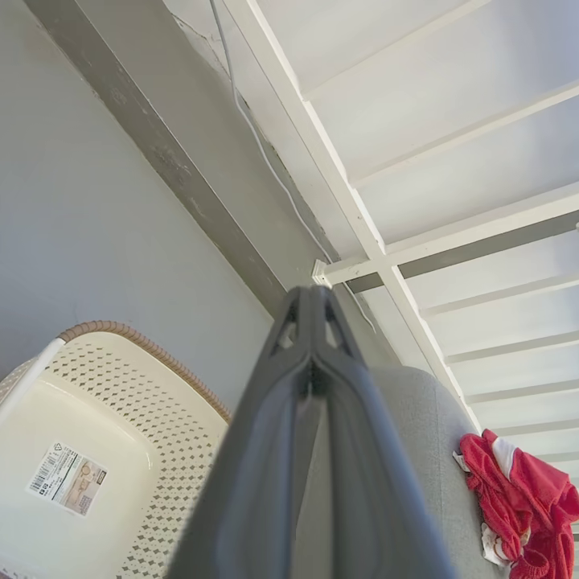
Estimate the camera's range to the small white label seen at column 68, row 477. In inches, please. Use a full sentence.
The distance from the camera to the small white label seen at column 68, row 477 is 17.4 inches.
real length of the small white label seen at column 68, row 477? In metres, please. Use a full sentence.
Tip to tip, the small white label seen at column 68, row 477 measures about 0.077 metres.
